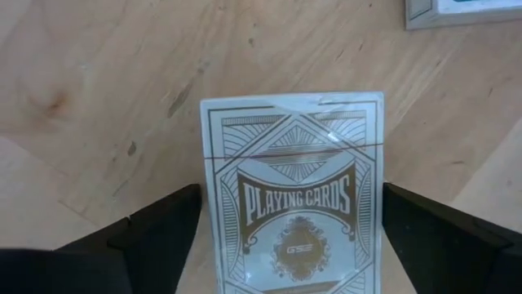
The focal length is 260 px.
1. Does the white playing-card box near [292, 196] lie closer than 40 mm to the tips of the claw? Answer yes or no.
yes
